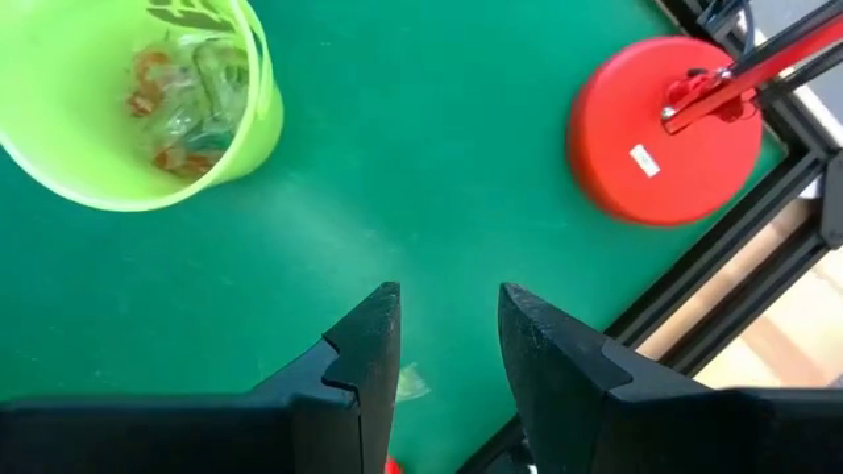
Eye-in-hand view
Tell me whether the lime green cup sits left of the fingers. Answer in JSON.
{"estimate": true}
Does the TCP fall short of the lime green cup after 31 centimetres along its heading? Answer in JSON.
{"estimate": false}
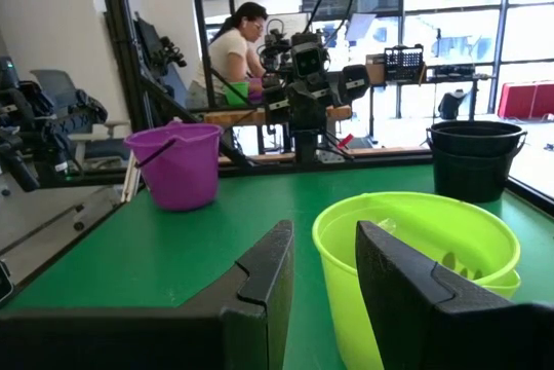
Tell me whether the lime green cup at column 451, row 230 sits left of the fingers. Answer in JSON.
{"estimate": false}
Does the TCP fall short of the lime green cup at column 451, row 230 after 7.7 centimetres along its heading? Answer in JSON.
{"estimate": true}
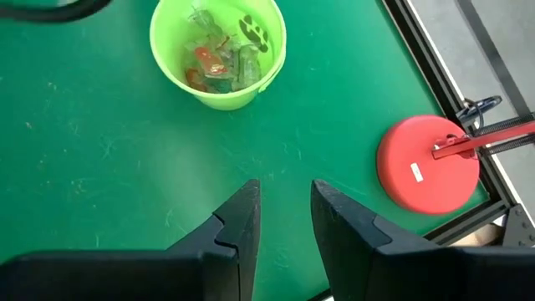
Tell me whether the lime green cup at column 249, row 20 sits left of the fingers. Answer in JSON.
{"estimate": true}
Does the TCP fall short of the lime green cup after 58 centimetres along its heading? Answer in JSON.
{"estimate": false}
